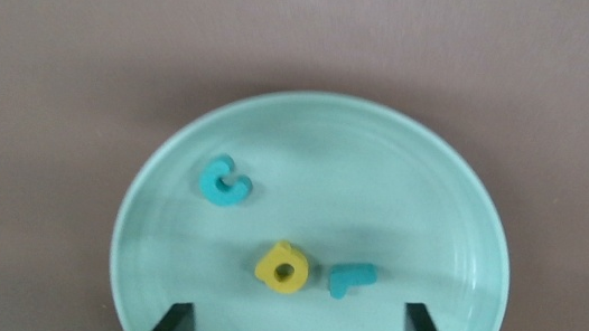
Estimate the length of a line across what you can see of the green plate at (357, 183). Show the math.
Real span ≈ 19.4 cm
Edges: (111, 254), (506, 254)
Span in the image = 506 - 111 = 395 px
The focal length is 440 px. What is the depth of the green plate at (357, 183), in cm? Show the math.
Depth = focal length * real span / span in the image = 440 * 19.4 / 395 = 21.6 cm
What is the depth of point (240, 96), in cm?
22.1
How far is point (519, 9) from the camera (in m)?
0.21
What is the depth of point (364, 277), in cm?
23.2
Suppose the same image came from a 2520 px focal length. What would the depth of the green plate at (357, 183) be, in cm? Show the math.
Depth = focal length * real span / span in the image = 2520 * 19.4 / 395 = 123.8 cm
